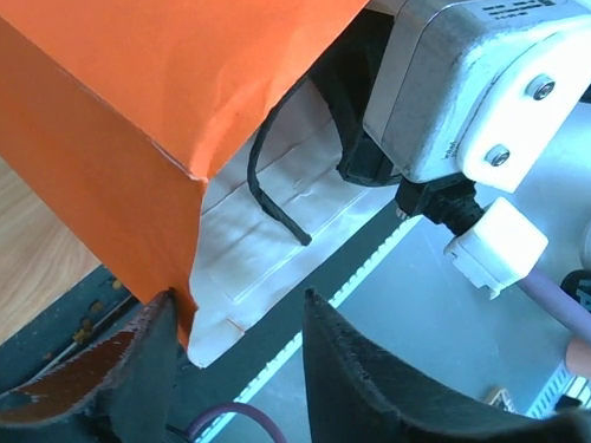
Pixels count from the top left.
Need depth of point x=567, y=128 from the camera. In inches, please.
Depth: 26.4 inches.
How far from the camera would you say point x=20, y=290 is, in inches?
I'd estimate 12.0 inches.
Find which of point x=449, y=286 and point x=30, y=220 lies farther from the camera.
Point x=449, y=286 is farther.
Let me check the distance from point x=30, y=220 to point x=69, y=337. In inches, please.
Estimated: 3.6 inches.
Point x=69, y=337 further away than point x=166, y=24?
yes
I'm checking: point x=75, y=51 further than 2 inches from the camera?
yes
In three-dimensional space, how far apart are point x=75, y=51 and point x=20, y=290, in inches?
Best guess: 10.1 inches.
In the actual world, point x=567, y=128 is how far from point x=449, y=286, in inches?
10.9 inches
